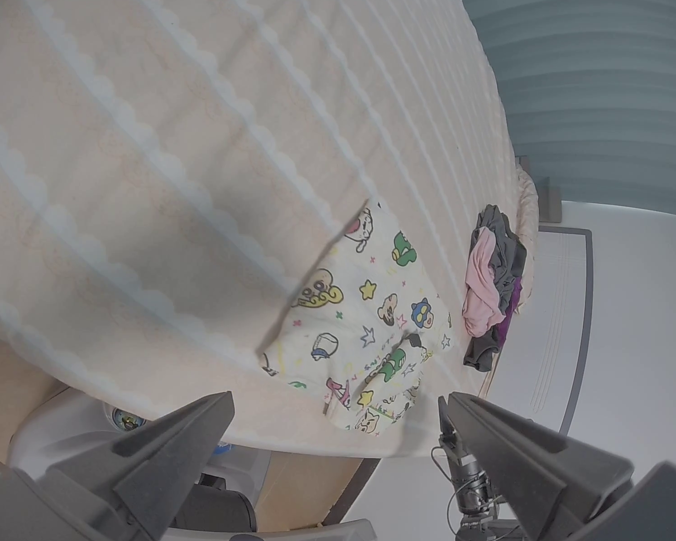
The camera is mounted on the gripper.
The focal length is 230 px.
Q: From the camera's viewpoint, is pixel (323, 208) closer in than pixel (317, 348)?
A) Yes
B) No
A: B
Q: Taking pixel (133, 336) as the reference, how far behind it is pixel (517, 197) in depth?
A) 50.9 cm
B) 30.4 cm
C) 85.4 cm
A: C
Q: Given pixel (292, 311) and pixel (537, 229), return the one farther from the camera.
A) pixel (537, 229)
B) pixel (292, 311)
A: A
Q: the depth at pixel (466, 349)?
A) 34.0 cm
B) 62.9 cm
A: B
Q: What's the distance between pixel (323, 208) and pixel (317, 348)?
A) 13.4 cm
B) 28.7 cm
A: A
